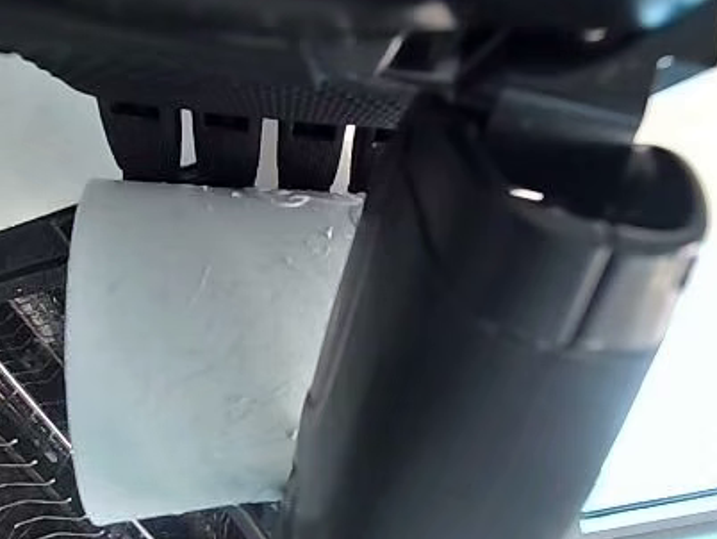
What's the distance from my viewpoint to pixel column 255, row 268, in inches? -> 3.9
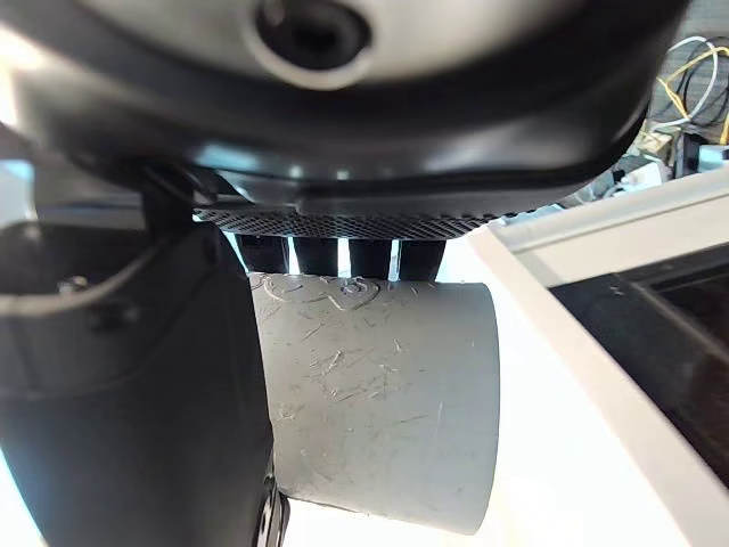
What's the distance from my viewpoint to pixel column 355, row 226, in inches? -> 3.1
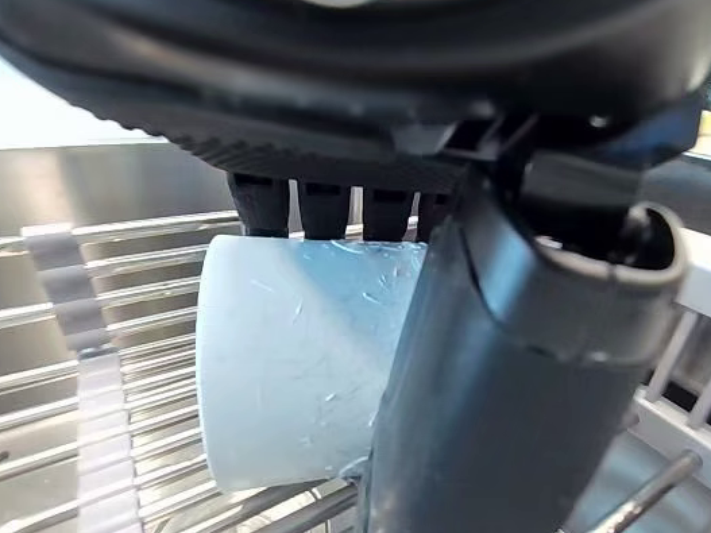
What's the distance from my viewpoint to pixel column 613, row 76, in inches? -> 1.8
